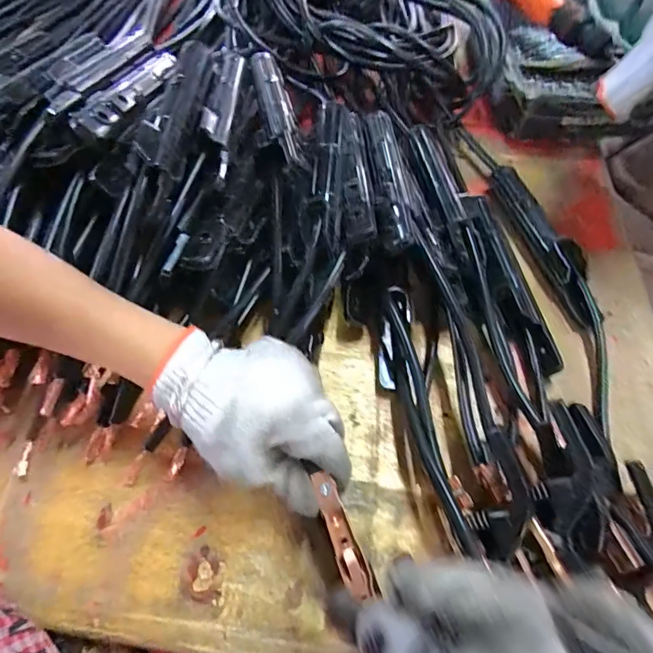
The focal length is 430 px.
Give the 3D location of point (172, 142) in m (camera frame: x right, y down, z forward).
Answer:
(-0.111, -0.133, 0.309)

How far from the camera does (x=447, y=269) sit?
1.121 ft

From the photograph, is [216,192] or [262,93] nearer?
[216,192]

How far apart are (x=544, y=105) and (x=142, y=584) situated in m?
0.591

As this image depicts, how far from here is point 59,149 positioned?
322mm

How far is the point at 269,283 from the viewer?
380 mm

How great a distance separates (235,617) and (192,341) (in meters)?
0.181

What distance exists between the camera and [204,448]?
25.3 cm

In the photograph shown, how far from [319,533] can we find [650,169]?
0.593m

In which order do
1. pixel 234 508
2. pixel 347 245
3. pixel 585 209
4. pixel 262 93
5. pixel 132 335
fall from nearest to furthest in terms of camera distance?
pixel 132 335 < pixel 234 508 < pixel 347 245 < pixel 262 93 < pixel 585 209

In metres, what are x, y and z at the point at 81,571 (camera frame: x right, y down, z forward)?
(-0.165, 0.165, 0.288)

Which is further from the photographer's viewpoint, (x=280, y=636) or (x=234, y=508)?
(x=234, y=508)

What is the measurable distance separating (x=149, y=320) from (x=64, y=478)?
150 mm

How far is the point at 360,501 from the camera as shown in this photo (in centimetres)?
31.4

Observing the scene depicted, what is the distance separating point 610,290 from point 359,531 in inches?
12.89

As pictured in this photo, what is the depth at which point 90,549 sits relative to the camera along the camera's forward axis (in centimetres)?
29.5

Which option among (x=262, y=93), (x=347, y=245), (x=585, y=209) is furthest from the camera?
(x=585, y=209)

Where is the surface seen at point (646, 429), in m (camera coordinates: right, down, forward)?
(0.251, 0.081, 0.334)

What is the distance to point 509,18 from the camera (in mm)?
604

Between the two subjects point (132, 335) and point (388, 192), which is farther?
point (388, 192)

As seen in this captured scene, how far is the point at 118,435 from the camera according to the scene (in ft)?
1.096

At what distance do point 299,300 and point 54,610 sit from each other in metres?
0.266

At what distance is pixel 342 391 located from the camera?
1.167 feet
